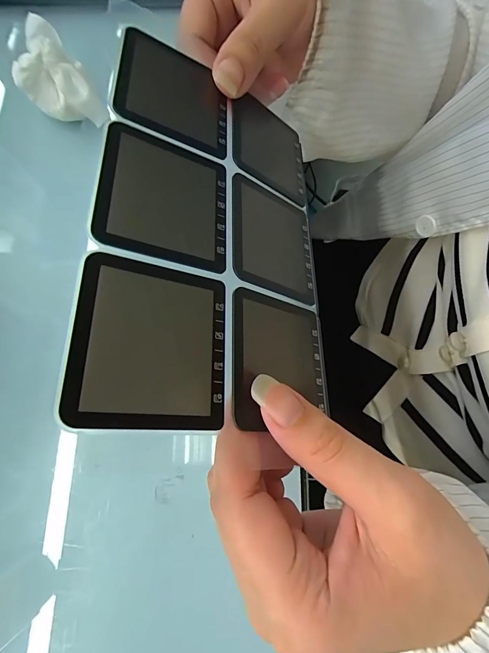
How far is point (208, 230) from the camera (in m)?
0.138
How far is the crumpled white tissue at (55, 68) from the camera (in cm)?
26.2
